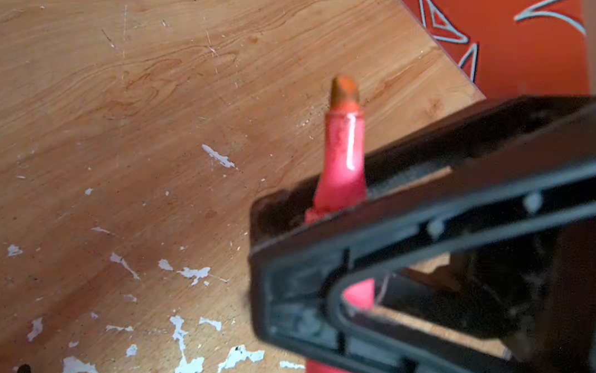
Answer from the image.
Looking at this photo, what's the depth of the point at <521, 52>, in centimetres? It's 53.5 cm away.
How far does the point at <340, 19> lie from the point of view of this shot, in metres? 0.454 m.
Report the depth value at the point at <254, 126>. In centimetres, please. About 33.5 cm.
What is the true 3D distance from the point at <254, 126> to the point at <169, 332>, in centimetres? About 17.0 cm, straight-line.
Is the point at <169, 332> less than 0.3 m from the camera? yes
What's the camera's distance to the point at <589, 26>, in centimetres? Roughly 8.7 cm from the viewpoint.
